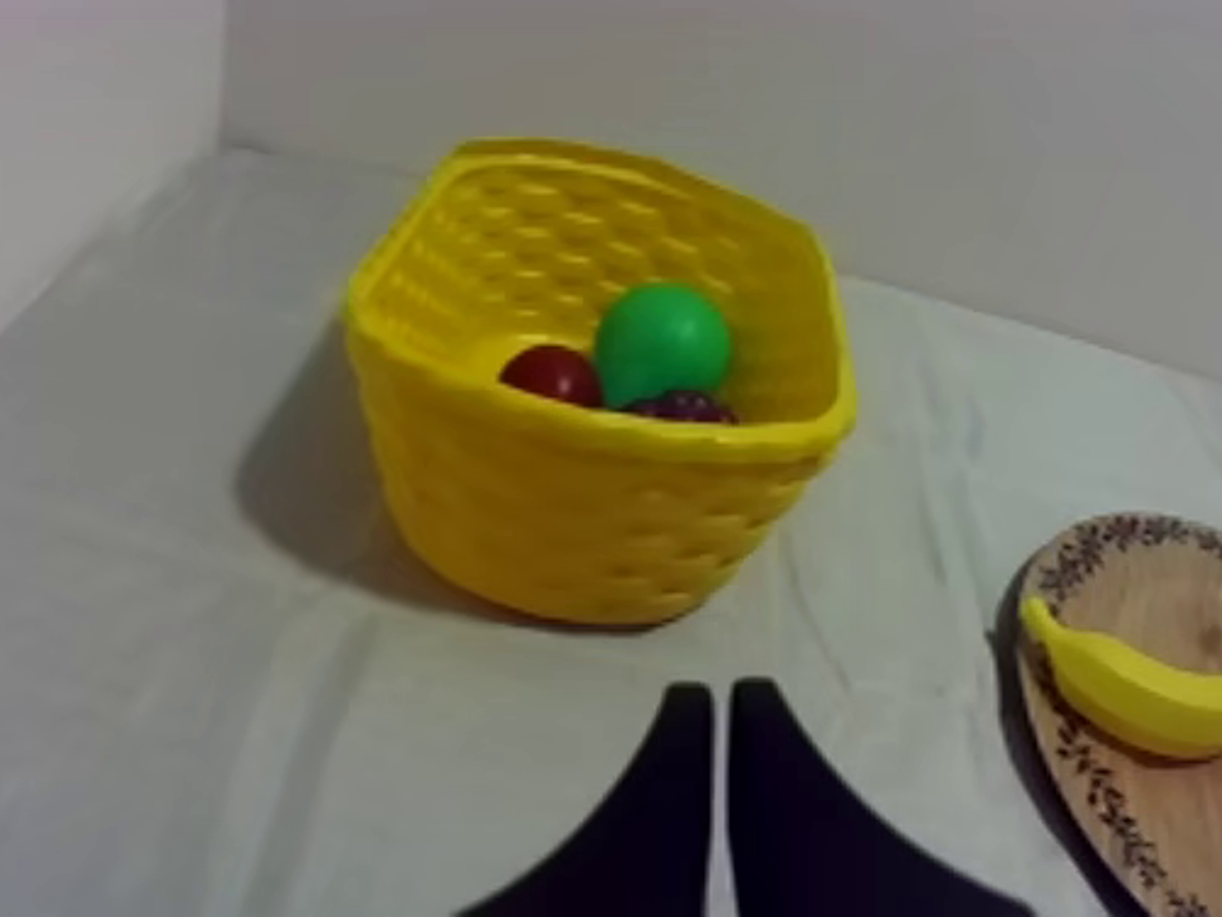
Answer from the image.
- Sweeping your eyes right to left across the picture, which one do you see second, the green round fruit located at (662, 342) or the banana?
- the green round fruit
- Tapping the green round fruit located at (662, 342) on its left side as the camera sees it: will that move the green round fruit located at (662, 342) away from the banana?
- no
